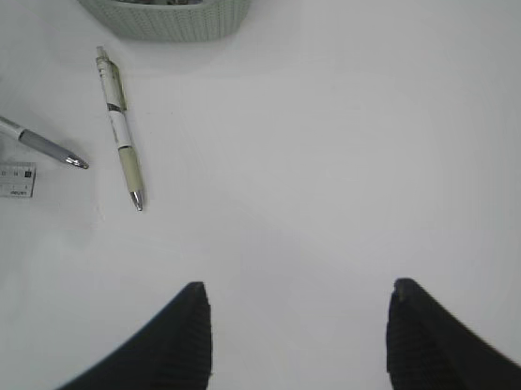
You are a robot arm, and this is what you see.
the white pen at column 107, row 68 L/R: left
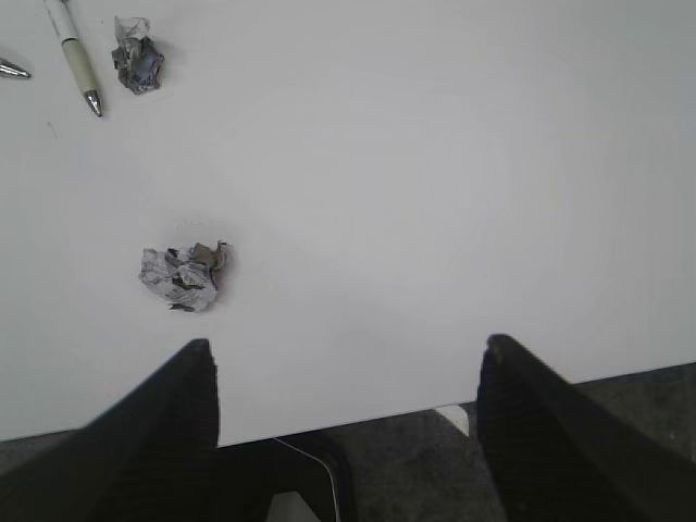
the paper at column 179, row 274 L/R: left
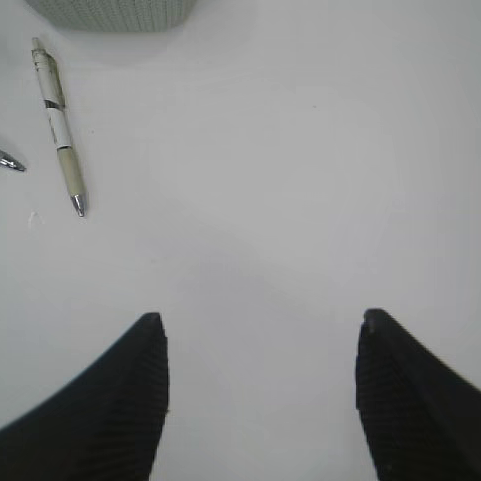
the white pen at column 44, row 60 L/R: left
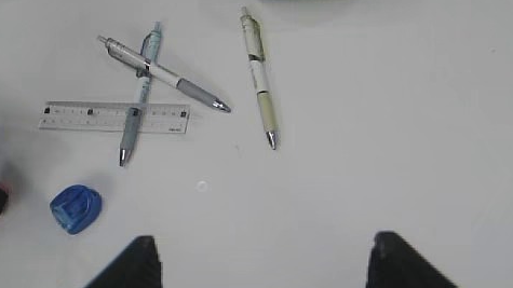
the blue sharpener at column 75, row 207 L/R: left
